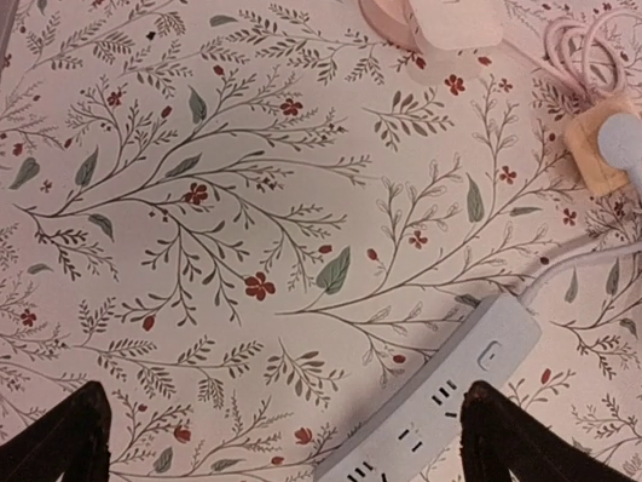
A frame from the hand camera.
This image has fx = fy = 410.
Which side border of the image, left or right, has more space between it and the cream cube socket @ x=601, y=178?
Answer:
Left.
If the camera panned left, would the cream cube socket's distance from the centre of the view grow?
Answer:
Yes.
